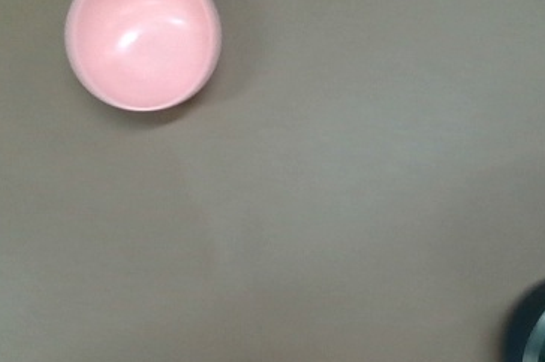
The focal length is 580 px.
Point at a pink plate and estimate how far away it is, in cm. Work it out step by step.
Pixel: (142, 29)
Edges: (66, 35), (220, 35)
Span in pixels = 220 - 66 = 154 px
True span: about 14.2 cm
Distance from the camera = focal length * true span / span in pixels = 580 * 14.2 / 154 = 53.5 cm
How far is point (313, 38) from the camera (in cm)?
57.6
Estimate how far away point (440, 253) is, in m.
0.590
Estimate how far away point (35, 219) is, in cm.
59.5
